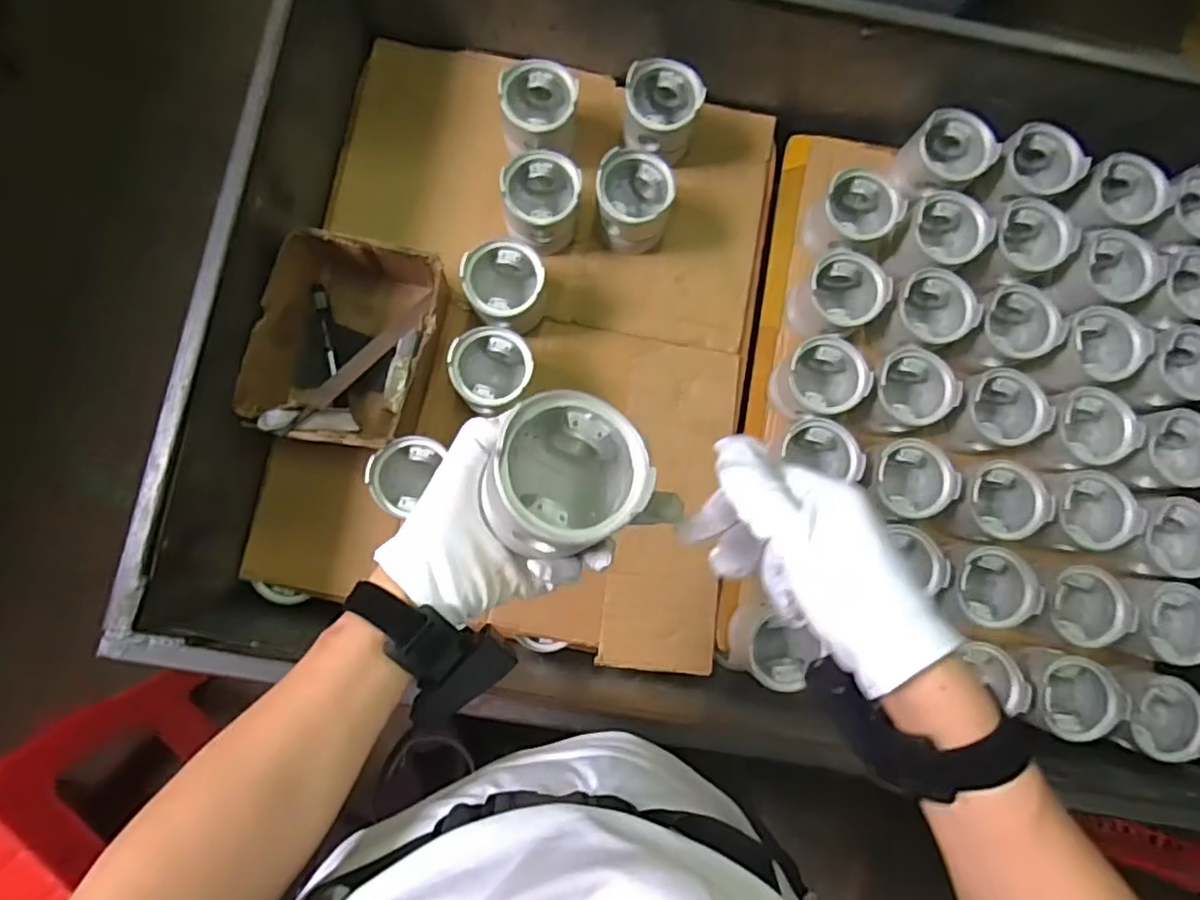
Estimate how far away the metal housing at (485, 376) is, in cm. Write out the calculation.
Endpoints: (490, 326), (490, 415)
Real span ~ 9.8 cm
Span in pixels = 415 - 326 = 89 px
Focal length ~ 660 px
Depth = focal length * real span / span in pixels = 660 * 9.8 / 89 = 72.7 cm
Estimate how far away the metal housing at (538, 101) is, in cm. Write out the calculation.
Endpoints: (538, 59), (538, 149)
Real span ~ 10.4 cm
Span in pixels = 149 - 59 = 90 px
Depth = focal length * real span / span in pixels = 660 * 10.4 / 90 = 76.3 cm
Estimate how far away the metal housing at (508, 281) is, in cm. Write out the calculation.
Endpoints: (513, 240), (513, 330)
Real span ~ 10.1 cm
Span in pixels = 330 - 240 = 90 px
Depth = focal length * real span / span in pixels = 660 * 10.1 / 90 = 74.1 cm
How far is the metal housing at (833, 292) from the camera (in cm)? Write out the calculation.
Endpoints: (790, 294), (893, 294)
Real span ~ 11.8 cm
Span in pixels = 893 - 790 = 103 px
Depth = focal length * real span / span in pixels = 660 * 11.8 / 103 = 75.6 cm
